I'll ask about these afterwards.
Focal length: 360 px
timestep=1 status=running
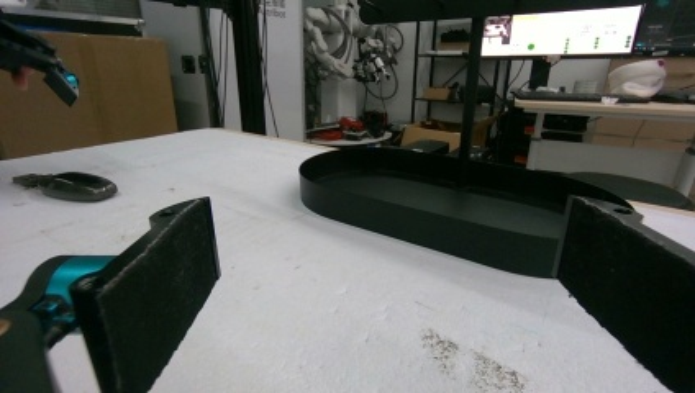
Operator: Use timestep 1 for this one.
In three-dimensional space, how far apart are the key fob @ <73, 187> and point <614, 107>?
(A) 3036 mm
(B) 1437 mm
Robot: B
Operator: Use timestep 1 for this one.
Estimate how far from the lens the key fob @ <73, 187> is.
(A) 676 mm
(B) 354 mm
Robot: B
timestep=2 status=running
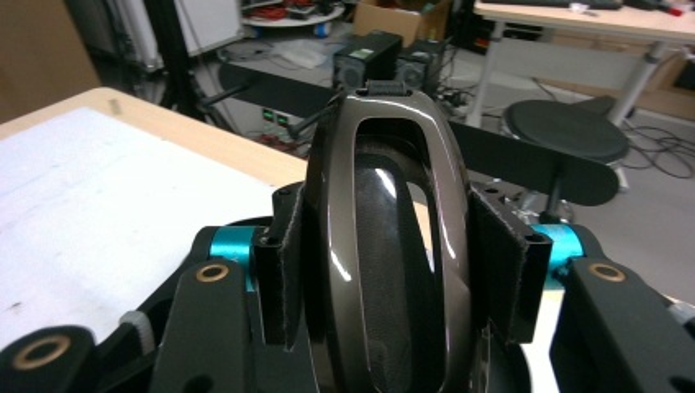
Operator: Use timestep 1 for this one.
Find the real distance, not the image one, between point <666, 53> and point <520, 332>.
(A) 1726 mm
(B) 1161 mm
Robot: A
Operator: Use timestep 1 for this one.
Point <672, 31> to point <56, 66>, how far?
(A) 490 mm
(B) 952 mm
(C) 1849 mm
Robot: C
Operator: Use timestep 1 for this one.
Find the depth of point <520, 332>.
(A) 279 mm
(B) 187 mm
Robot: B
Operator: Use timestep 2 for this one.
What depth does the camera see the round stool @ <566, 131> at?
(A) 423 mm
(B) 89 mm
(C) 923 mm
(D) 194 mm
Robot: C
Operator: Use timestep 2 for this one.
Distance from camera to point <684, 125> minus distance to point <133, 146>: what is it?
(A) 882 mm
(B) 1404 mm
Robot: B
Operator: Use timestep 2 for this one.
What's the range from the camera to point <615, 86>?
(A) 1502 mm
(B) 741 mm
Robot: A
